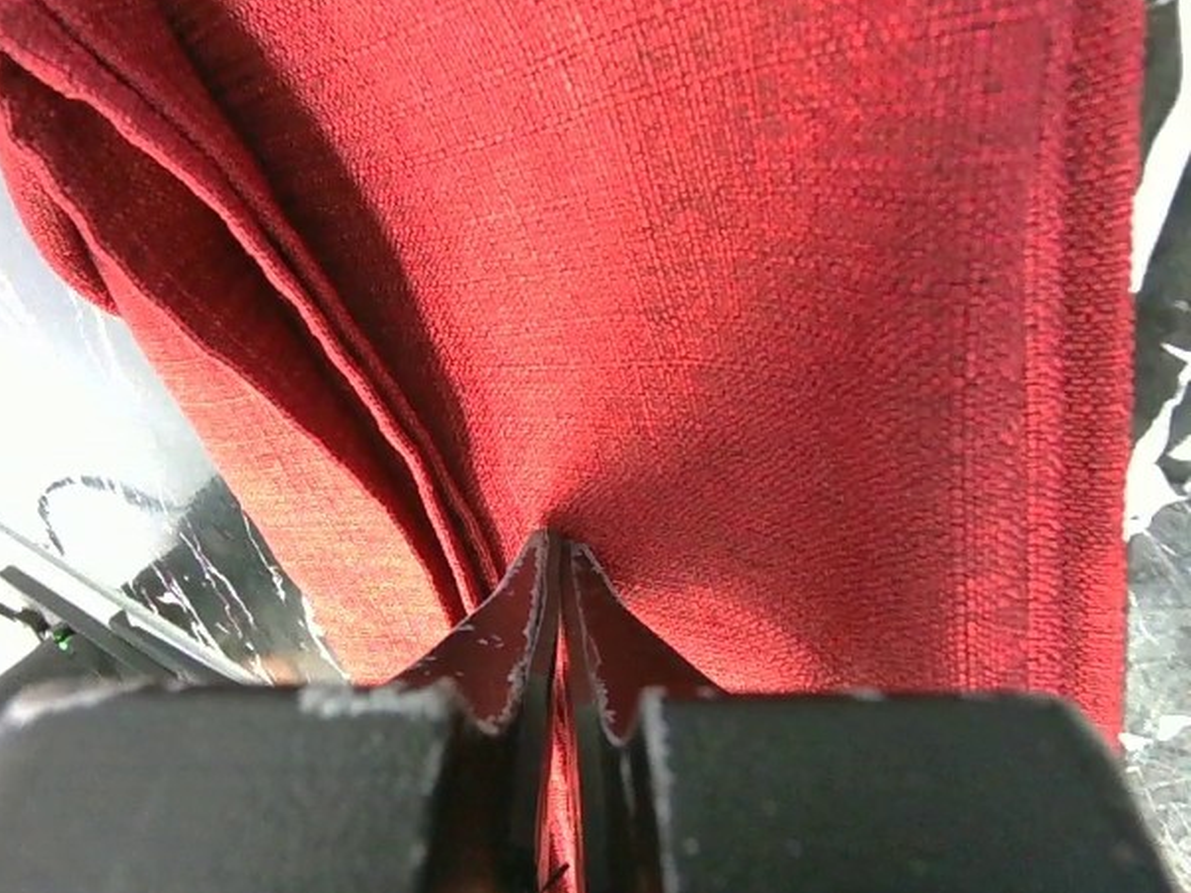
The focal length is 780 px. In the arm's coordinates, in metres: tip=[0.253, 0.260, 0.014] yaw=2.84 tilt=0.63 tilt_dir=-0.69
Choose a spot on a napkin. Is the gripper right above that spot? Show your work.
Napkin: at (757, 271)
Where the gripper would land: (557, 557)
Error right in the picture ≈ 0.031 m
Error up in the picture ≈ 0.065 m
Picture right, in the arm's axes = (cos(yaw), sin(yaw)) = (cos(2.84), sin(2.84)) = (-0.955, 0.297)
Picture up, in the arm's axes = (-sin(yaw), cos(yaw)) = (-0.297, -0.955)
Move = error right × picture right + error up × picture up = 0.031 × (-0.955, 0.297) + 0.065 × (-0.297, -0.955) = (-0.049, -0.053) m
Goal = tip + move = (0.253, 0.260) + (-0.049, -0.053) = (0.204, 0.207) m
Length of the move = √((-0.049)² + (-0.053)²) = 0.072 m
Lined up (within 0.02 m)? 0.072 ≥ 0.02, so no
